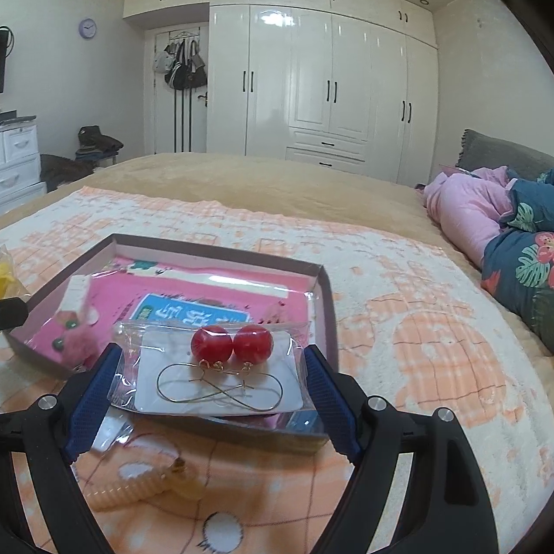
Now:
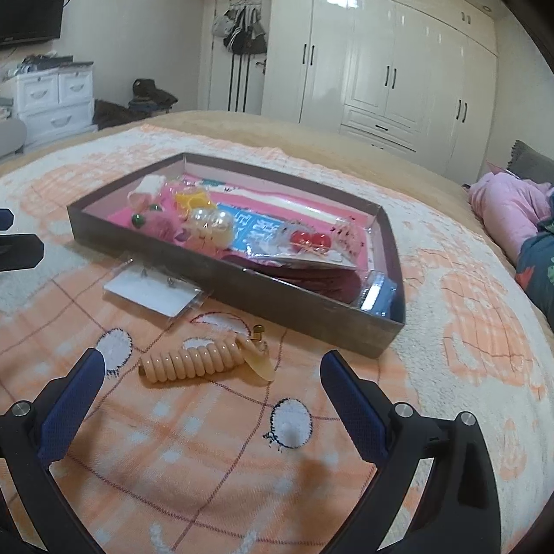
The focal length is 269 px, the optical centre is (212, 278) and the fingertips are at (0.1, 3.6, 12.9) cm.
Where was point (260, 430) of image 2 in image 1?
[194, 540]
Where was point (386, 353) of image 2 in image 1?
[322, 451]
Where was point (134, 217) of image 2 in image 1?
[55, 342]
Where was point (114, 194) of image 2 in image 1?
[43, 303]
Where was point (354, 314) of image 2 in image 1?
[278, 435]
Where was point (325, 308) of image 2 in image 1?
[250, 433]
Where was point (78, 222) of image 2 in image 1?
[12, 341]
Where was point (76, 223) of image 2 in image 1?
[11, 341]
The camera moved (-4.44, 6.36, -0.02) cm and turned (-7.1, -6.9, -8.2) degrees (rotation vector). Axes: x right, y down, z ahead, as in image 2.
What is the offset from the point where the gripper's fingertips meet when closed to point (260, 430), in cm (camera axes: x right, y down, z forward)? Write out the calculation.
Same point in image 1: (194, 540)
Lens distortion: too large to triangulate
Depth ~ 12.3 cm
Right of the camera ~ 2.5 cm
Down from the camera ~ 8.0 cm
Offset = (right, down, depth) - fingertips = (2.5, 8.0, 12.3) - (0.1, 3.6, 12.9) = (2.4, 4.4, -0.6) cm
Between the fingers? no
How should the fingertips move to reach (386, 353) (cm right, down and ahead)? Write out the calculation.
Same point in image 1: (322, 451)
Lens distortion: too large to triangulate
Depth ~ 16.3 cm
Right of the camera ~ 13.0 cm
Down from the camera ~ 5.6 cm
Offset = (right, down, depth) - fingertips = (13.0, 5.6, 16.3) - (0.1, 3.6, 12.9) = (12.9, 2.0, 3.4) cm
Between the fingers? no
